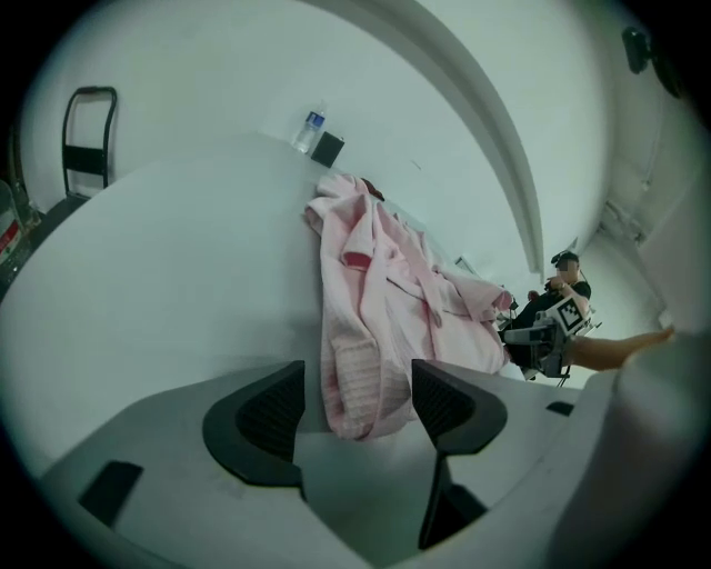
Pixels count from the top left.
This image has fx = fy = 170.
How much distance separates the camera from point (513, 288)? Write numbers in words.
two hundred twenty centimetres
Which one is less deep in the scene, point (243, 205) or point (261, 172)?
point (243, 205)
Check whether the distance from the camera to point (320, 405) exceeds 5 centimetres. True or false?
true
What's the depth of point (462, 297) in this frame? Write numbers in words.
twenty-five centimetres
Tell me the distance from the viewpoint to point (429, 375). Write numbers in words.
seven centimetres
